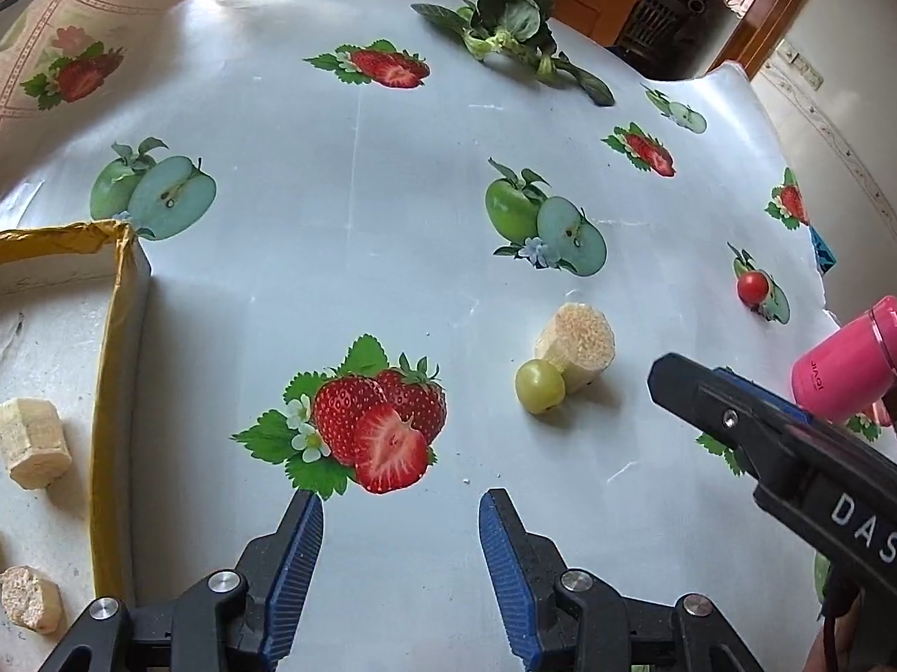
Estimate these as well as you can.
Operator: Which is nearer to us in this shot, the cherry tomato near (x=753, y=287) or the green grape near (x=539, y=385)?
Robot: The green grape.
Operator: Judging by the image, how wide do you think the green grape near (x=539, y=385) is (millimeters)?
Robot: About 24 millimeters.
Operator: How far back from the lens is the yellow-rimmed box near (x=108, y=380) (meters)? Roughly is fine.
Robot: About 0.14 meters.
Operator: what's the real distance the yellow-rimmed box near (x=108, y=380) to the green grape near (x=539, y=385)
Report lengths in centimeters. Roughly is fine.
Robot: About 19 centimeters.
